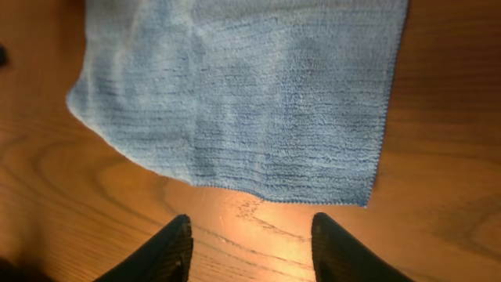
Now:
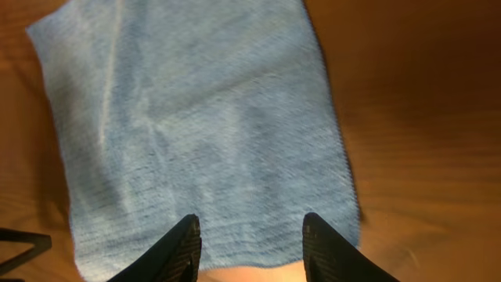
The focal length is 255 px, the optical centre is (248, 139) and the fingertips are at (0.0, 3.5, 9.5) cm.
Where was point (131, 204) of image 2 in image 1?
[148, 103]
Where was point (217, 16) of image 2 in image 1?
out of view
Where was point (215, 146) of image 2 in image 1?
[254, 69]
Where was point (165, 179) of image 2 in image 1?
[192, 88]
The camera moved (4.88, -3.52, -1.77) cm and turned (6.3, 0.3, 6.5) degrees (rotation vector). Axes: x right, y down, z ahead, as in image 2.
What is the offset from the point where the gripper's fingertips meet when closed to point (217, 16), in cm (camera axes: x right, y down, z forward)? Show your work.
Same point in image 1: out of view, so can't triangulate
Depth ≈ 20.7 cm
Right of the camera = (x − centre x) × depth / focal length = (217 − 248) × 20.7 / 255 = -2.5 cm
Down from the camera = (y − centre y) × depth / focal length = (16 − 139) × 20.7 / 255 = -10.0 cm
Offset = (right, down, depth) − fingertips = (-2.5, -10.0, 20.7) − (0.0, 3.5, 9.5) = (-2.5, -13.5, 11.2) cm
Would closing now pinch that exact spot? no
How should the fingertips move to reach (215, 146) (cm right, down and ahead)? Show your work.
Same point in image 1: (254, 69)
Lens distortion: small
Without the rotation = (254, 69) rotated by (-6.3, -0.3, -6.5) degrees = (246, 98)
Shift in y = 98 − 146 = -48 px
Pixels from centre = 98 − 139 = -41 px
Depth = (focal length × move down − pixels from centre × move ahead) / shift = (255 × (-3.52) − (-41) × (-1.77)) / (-48) = (-897.6 − 72.57) / (-48) = -970.17 / (-48) = 20.2 cm
Right of the camera = (x − centre x) × depth / focal length = (215 − 248) × 20.2 / 255 = -2.6 cm
Down from the camera = (y − centre y) × depth / focal length = (146 − 139) × 20.2 / 255 = 0.6 cm
Offset = (right, down, depth) − fingertips = (-2.6, 0.6, 20.2) − (0.0, 3.5, 9.5) = (-2.6, -2.9, 10.7) cm
Would closing now pinch that exact spot? no
